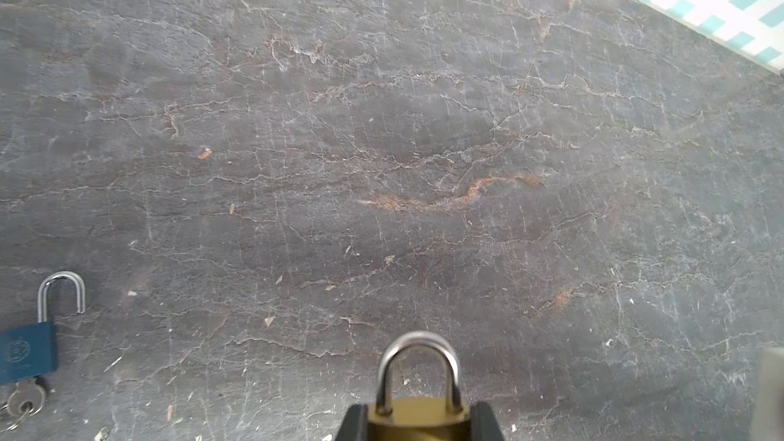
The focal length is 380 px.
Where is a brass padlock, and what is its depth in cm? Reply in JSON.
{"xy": [418, 430], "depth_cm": 8.1}
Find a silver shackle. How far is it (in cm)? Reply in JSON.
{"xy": [59, 275], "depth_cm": 20.8}
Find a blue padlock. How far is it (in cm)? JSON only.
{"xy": [22, 351], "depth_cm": 19.1}
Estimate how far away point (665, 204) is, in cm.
40.0
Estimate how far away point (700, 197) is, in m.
0.423
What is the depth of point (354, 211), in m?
0.281
